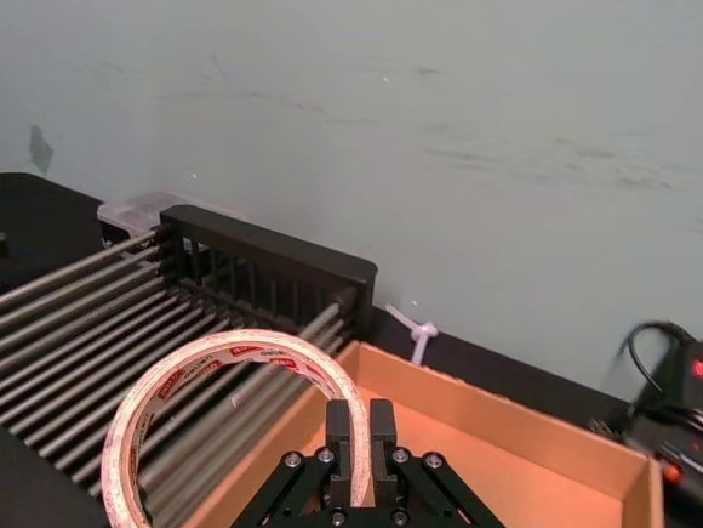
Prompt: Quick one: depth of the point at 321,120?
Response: ~43.6 centimeters

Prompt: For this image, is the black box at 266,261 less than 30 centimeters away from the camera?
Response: nope

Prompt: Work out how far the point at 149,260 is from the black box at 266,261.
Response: ~12.5 centimeters

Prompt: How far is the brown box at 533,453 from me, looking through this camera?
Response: ~31.4 centimeters

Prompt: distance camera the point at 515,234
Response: ~37.9 centimeters

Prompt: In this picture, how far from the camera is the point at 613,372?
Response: ~38.0 centimeters

